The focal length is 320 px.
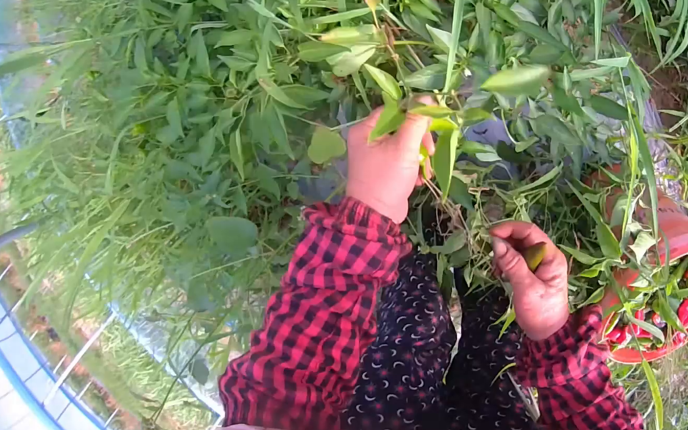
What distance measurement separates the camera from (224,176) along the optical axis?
429 mm

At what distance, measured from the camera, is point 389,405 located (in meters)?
0.358

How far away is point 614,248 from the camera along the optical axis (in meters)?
0.276

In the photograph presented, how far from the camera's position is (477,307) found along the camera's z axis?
53.3 cm

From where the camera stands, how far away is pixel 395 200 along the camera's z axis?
0.801 feet

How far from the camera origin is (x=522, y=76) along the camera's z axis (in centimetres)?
19.0

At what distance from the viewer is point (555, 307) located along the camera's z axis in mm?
237

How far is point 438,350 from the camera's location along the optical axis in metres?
0.434
